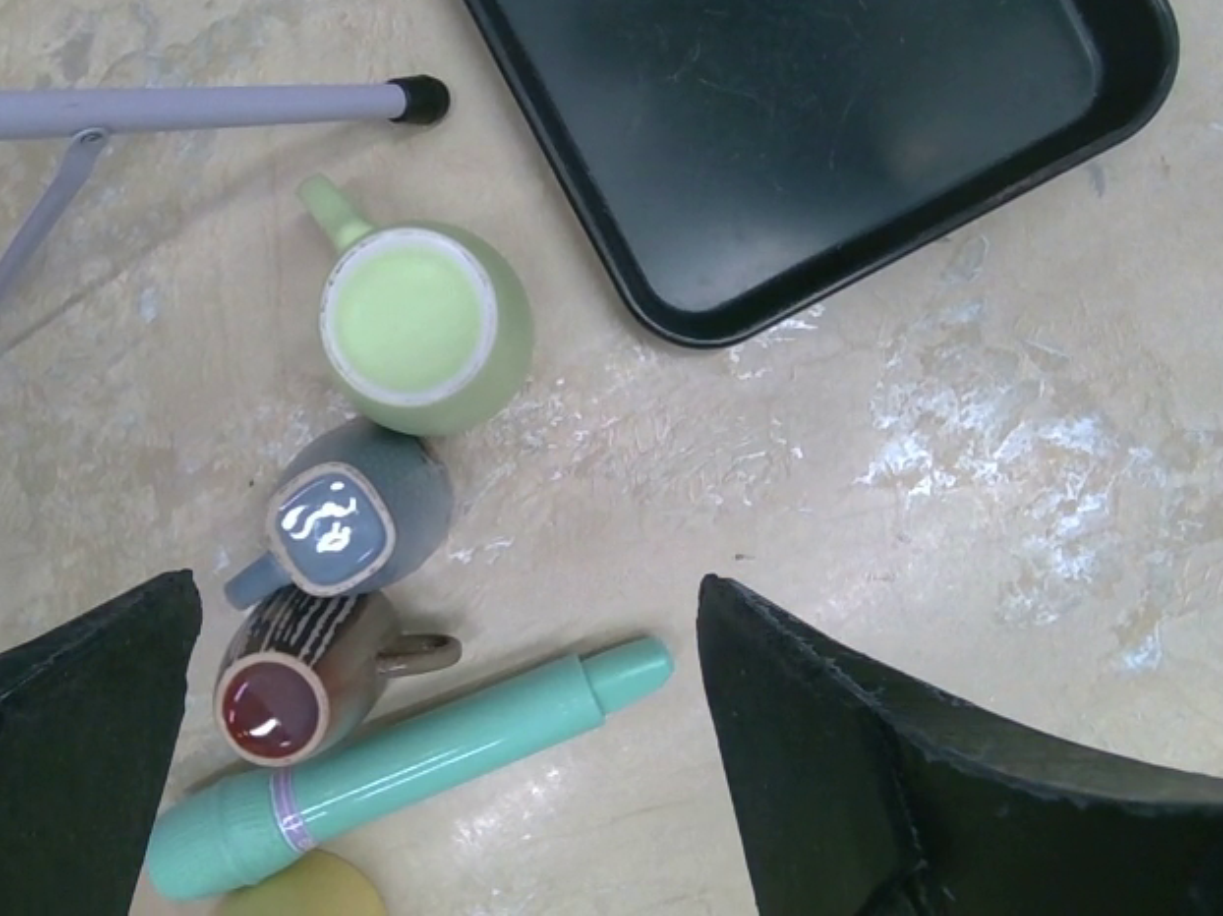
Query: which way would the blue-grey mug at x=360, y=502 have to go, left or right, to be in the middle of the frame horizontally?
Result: right
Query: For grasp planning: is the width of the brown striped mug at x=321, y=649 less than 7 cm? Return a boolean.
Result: True
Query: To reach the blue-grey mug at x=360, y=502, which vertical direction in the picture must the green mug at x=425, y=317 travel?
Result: down
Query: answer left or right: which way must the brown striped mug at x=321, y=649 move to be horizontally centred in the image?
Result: right
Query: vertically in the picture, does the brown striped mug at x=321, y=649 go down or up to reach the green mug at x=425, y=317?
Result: up
